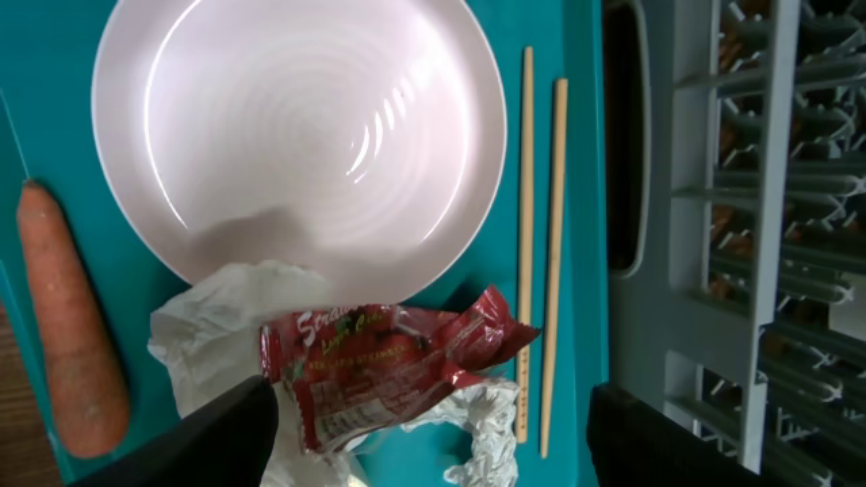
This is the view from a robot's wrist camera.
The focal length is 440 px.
**Tell me how long the carrot near <88, 392> is, end to end.**
12.0 cm

**Tell me the distance between the camera and the teal tray near <49, 27>.**
19.0 cm

